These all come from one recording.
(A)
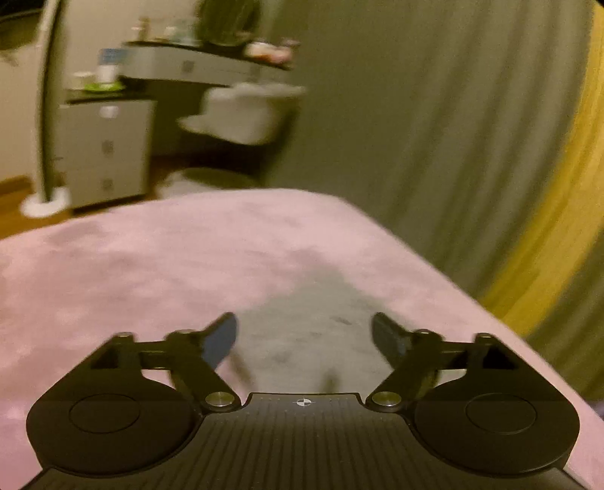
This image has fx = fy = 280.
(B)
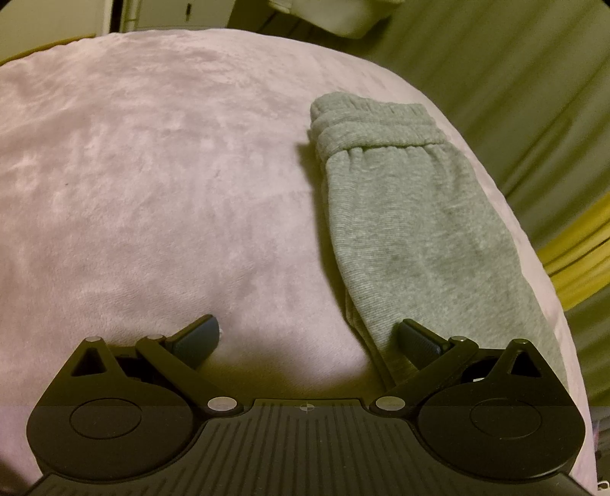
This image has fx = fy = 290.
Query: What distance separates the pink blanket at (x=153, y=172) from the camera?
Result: 16.8 cm
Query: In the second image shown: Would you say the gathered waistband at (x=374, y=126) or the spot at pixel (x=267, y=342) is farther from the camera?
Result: the gathered waistband at (x=374, y=126)
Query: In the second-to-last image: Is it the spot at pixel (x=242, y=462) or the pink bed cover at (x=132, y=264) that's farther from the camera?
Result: the pink bed cover at (x=132, y=264)
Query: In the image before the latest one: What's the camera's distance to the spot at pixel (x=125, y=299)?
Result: 24.2 cm
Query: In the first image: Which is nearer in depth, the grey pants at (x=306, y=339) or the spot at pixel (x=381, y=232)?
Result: the grey pants at (x=306, y=339)
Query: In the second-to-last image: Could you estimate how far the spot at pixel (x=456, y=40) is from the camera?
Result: 80.7 cm
